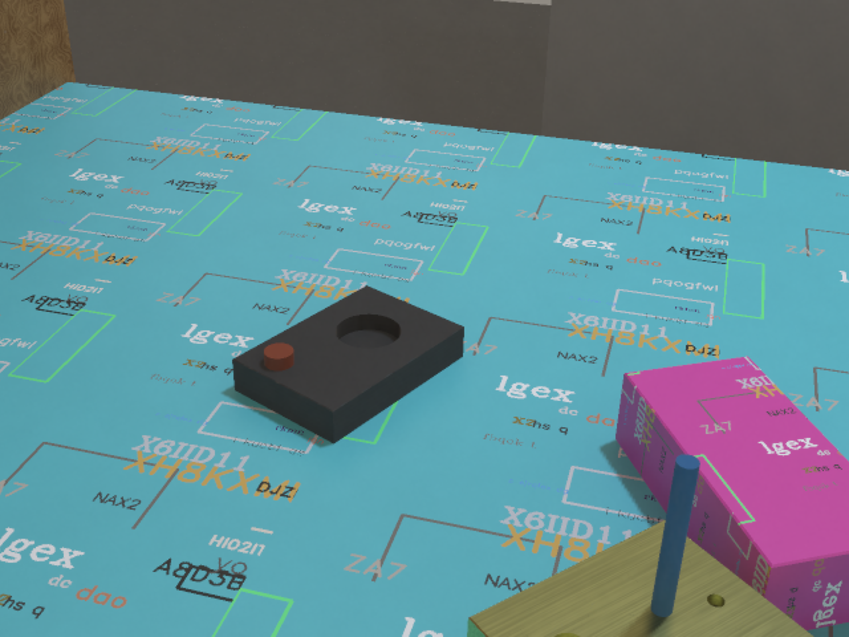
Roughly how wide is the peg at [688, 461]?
~0.008 m
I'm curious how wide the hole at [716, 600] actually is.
~0.006 m
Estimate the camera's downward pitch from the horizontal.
~31°
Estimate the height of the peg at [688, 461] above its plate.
~0.066 m
